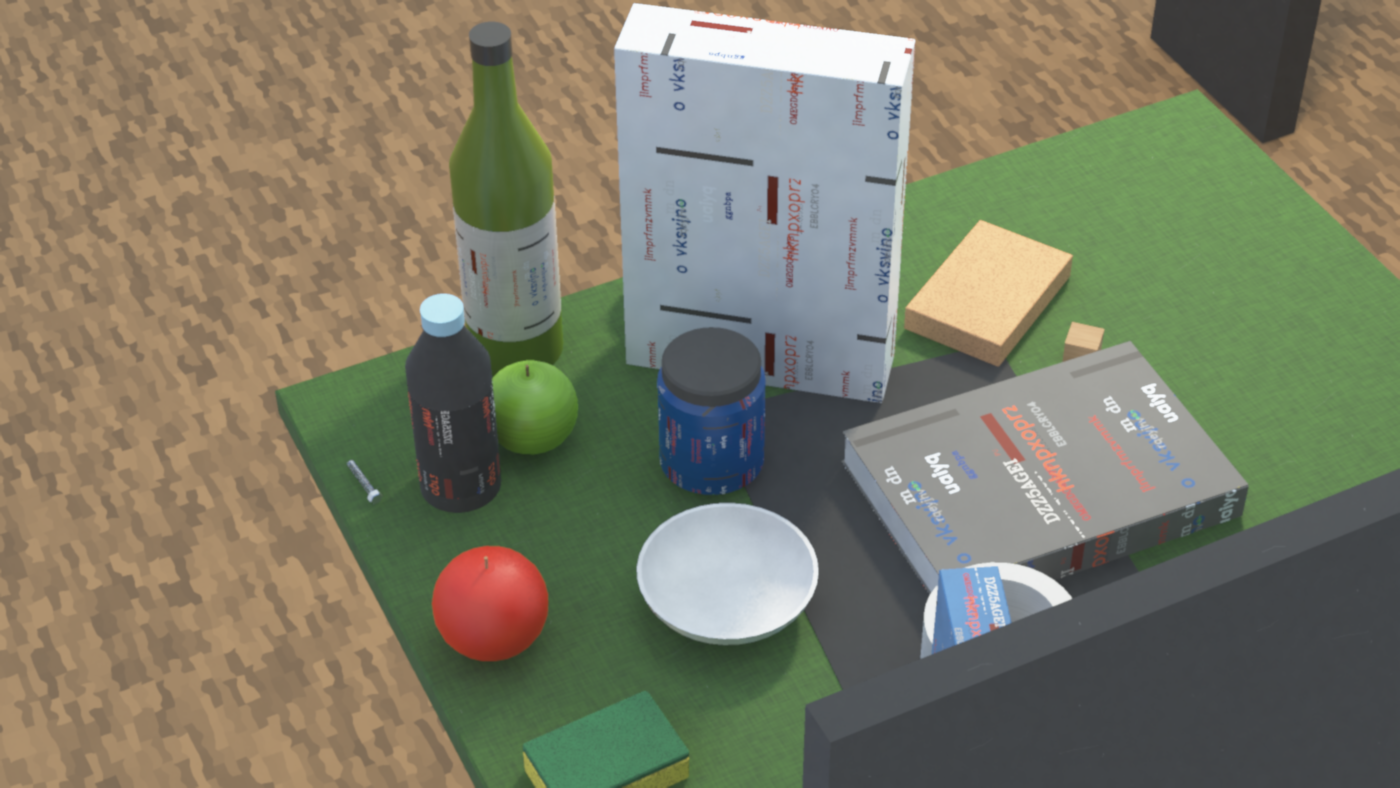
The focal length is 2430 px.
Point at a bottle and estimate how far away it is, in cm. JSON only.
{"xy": [452, 410], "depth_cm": 172.4}
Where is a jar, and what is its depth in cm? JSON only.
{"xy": [711, 411], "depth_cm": 174.3}
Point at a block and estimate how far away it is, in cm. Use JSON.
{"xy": [1082, 341], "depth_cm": 188.9}
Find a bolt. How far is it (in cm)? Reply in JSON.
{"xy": [365, 483], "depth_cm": 181.0}
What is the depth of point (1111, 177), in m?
2.07
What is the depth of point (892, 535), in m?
1.78
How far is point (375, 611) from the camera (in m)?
2.86
